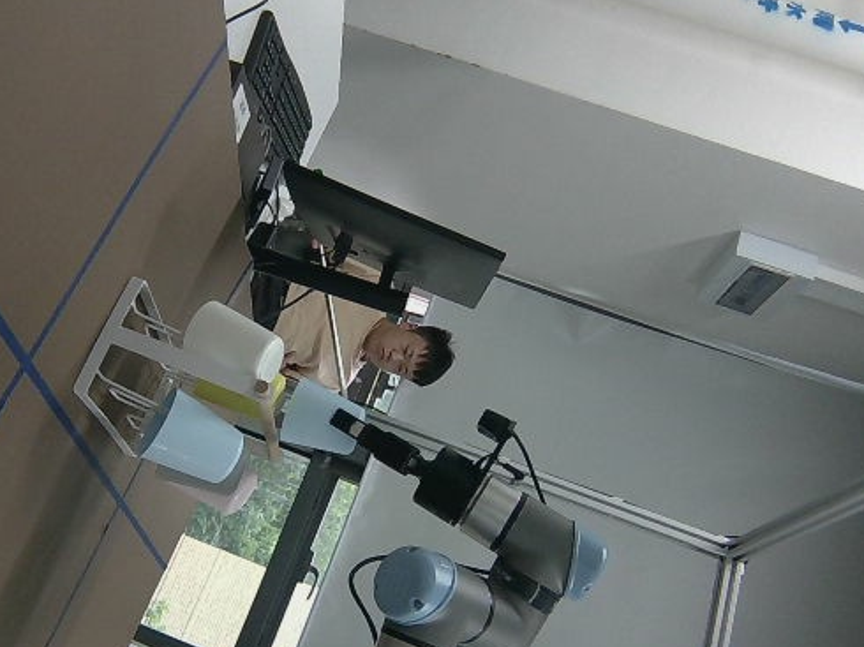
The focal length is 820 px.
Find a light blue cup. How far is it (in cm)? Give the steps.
Pixel: (189, 441)
Edge pixels: (151, 418), (235, 466)
Size in pixels = √((235 − 151)² + (466 − 418)²) = 97 px
Actual size ≈ 9.3 cm
Depth = focal length × actual size / size in pixels = 820 × 9.3 / 97 = 78.6 cm
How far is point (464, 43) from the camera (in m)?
2.325
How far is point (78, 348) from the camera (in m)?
0.756
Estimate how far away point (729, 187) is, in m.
2.357
